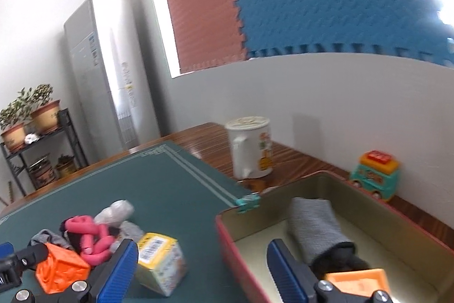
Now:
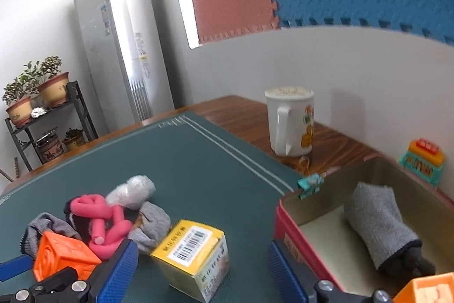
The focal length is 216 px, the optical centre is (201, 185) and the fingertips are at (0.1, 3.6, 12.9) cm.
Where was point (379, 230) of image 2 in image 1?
[307, 235]
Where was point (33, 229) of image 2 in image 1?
[35, 242]
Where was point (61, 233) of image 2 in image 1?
[58, 245]
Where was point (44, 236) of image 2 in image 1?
[45, 247]
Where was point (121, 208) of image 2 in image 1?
[106, 226]
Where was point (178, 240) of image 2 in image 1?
[143, 246]
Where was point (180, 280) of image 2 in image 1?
[145, 276]
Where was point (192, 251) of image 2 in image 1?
[153, 253]
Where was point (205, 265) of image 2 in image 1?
[161, 263]
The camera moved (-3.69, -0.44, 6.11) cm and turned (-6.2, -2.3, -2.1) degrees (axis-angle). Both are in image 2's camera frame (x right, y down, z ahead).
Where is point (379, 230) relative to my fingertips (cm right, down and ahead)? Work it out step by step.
Same point in image 1: (307, 235)
Lens distortion: too large to triangulate
Depth ≈ 13.5 cm
Right of the camera ≈ 15.2 cm
Down from the camera ≈ 3.9 cm
From the fingertips = (right, down, depth) - fingertips = (15.2, 3.9, 13.5) - (0.1, 3.6, 12.9) = (15.1, 0.3, 0.6) cm
Would closing now pinch that exact spot? no
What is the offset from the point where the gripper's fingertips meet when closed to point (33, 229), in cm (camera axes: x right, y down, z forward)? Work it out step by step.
Same point in image 1: (35, 242)
Lens distortion: too large to triangulate
Depth ≈ 19.7 cm
Right of the camera ≈ -20.2 cm
Down from the camera ≈ 5.3 cm
From the fingertips = (right, down, depth) - fingertips = (-20.2, 5.3, 19.7) - (0.1, 3.6, 12.9) = (-20.3, 1.7, 6.8) cm
Would closing now pinch that exact spot? no
